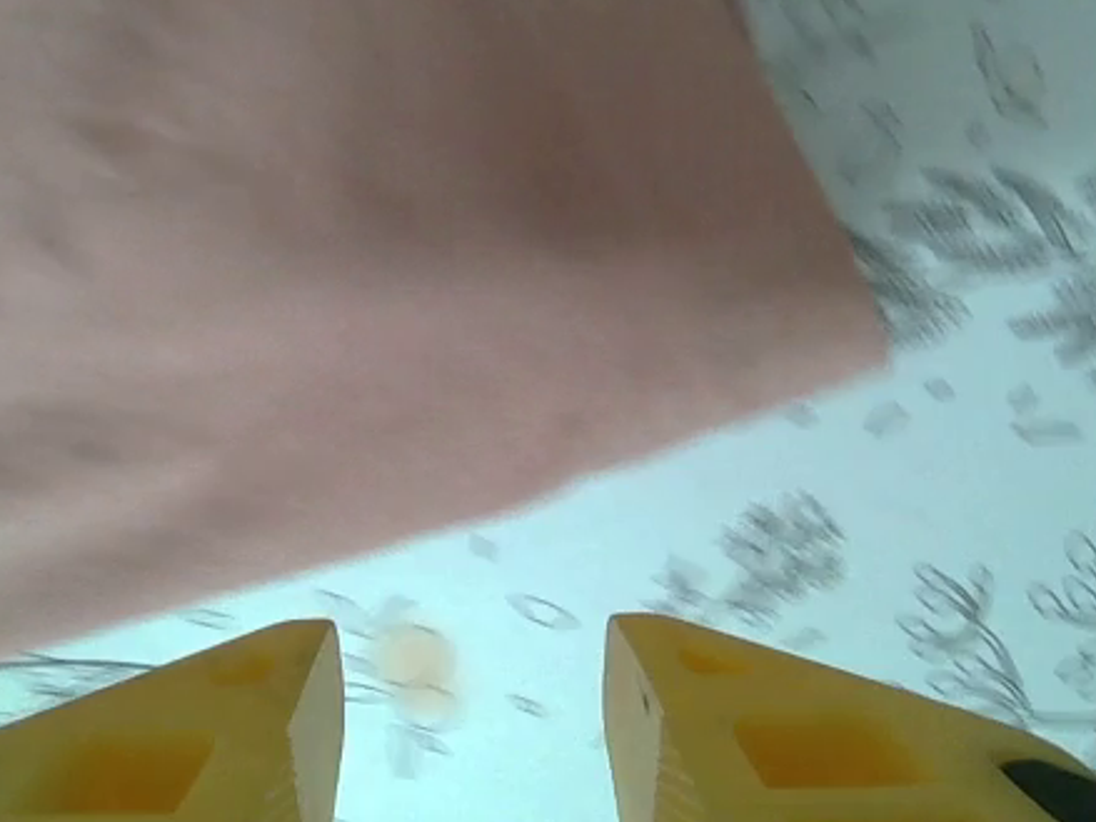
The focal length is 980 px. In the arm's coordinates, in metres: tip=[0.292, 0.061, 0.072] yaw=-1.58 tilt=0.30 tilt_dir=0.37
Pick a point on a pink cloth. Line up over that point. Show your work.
Pink cloth: pixel (230, 158)
Where the gripper would land: (513, 447)
Gap right in the image ≈ -0.043 m
Gap up in the image ≈ 0.047 m
Image right, in the arm's axes = (cos(yaw), sin(yaw)) = (cos(-1.58), sin(-1.58)) = (-0.009, -1.000)
Image up, in the arm's axes = (-sin(yaw), cos(yaw)) = (1.000, -0.009)
Move = gap right × image right + gap up × image up = -0.043 × (-0.009, -1.000) + 0.047 × (1.000, -0.009) = (0.047, 0.043) m
New position = tip + move = (0.292, 0.061) + (0.047, 0.043) = (0.339, 0.104) m
Length of the move = √(0.047² + 0.043²) = 0.064 m
Lined up to begin with (within 0.02 m)? 0.064 ≥ 0.02, so no
